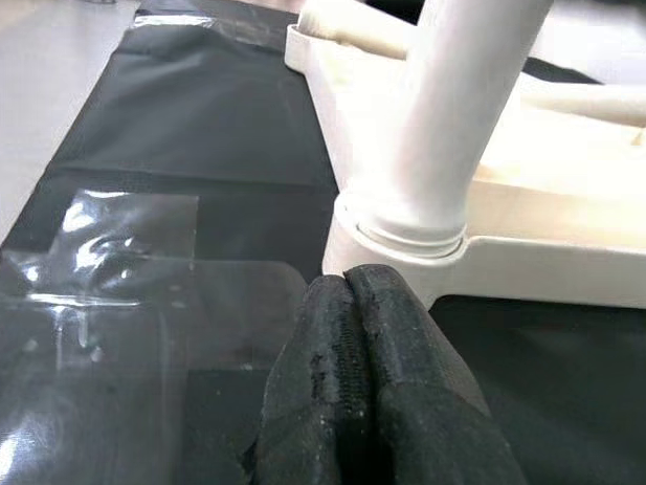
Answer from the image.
<question>Along the viewing direction, how far away is the spot at column 207, row 162 (inches)? Digits only.</question>
<answer>11</answer>
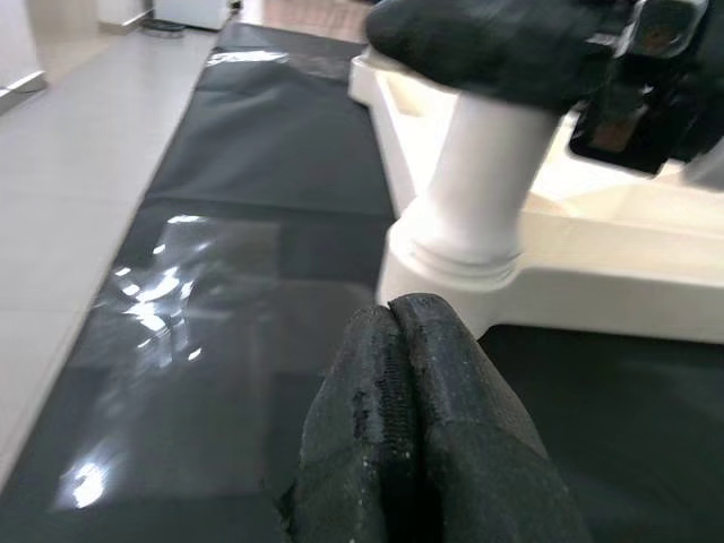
<question>Along the viewing direction, how far away is the spot at column 381, row 165 (inches)? Digits only.</question>
<answer>14</answer>
